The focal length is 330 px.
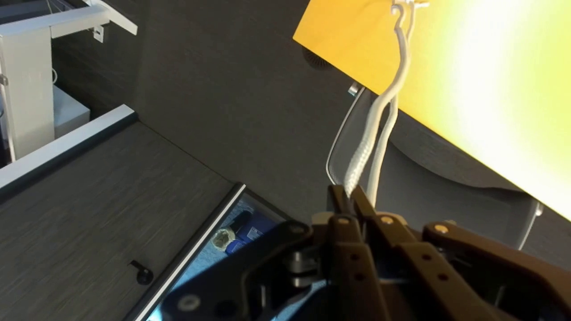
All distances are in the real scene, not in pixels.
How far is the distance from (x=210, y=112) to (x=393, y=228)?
224.8 centimetres

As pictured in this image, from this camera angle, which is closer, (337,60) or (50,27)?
(337,60)

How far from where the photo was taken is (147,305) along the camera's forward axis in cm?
173.6

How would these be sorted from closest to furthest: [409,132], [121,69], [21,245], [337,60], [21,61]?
1. [337,60]
2. [409,132]
3. [21,245]
4. [21,61]
5. [121,69]

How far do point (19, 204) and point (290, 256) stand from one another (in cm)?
229.4

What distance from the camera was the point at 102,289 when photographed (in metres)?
1.719

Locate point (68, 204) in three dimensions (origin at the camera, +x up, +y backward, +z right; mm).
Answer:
(-252, -1937, -1294)

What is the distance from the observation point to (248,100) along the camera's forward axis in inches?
82.38

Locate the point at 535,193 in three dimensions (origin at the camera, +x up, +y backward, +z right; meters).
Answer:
(-0.073, -0.763, 0.578)

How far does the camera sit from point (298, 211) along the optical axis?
8.130 ft

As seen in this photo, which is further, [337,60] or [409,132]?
[409,132]

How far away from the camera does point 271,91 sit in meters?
1.992

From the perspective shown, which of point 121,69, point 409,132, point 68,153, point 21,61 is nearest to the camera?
point 409,132

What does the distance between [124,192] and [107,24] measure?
3.715 ft

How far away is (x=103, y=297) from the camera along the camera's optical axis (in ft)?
5.568

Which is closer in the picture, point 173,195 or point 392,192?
point 392,192

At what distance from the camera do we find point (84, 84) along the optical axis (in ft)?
8.469

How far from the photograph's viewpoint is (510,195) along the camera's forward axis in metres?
0.801

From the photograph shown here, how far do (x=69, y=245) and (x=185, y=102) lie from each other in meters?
1.120

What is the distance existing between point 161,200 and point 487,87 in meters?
2.019

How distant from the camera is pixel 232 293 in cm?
8.9

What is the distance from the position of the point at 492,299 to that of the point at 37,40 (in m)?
2.405

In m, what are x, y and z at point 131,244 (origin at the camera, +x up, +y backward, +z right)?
(-0.482, -1.929, -0.913)
